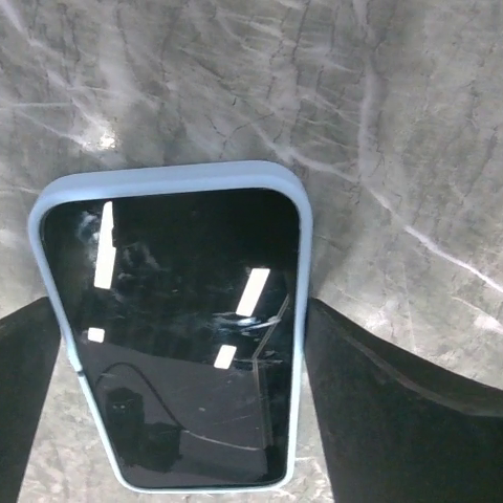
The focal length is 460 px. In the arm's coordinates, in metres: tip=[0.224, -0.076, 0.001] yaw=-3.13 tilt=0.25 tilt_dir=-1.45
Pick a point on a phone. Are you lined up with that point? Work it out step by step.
Phone: at (173, 245)
Where the gripper would land: (178, 306)
Offset right in the picture ≈ 0.000 m
Offset up in the picture ≈ 0.030 m
Picture right, in the arm's axes = (cos(yaw), sin(yaw)) = (cos(-3.13), sin(-3.13)) = (-1.000, -0.012)
Picture up, in the arm's axes = (-sin(yaw), cos(yaw)) = (0.012, -1.000)
Move = offset right × picture right + offset up × picture up = 0.000 × (-1.000, -0.012) + 0.030 × (0.012, -1.000) = (0.000, -0.030) m
Goal = tip + move = (0.224, -0.076) + (0.000, -0.030) = (0.224, -0.106) m
Distance to move = √(0.000² + (-0.030)²) = 0.030 m
Lined up (within 0.02 m)? 0.030 ≥ 0.02, so no
